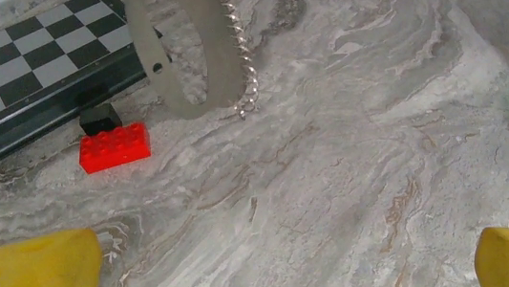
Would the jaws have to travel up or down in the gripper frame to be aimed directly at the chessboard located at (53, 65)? down
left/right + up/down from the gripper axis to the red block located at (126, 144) left: 154 millimeters / down: 116 millimeters
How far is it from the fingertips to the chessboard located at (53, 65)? 427 millimeters
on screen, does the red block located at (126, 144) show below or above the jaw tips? above
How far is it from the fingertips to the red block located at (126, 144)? 310 millimeters
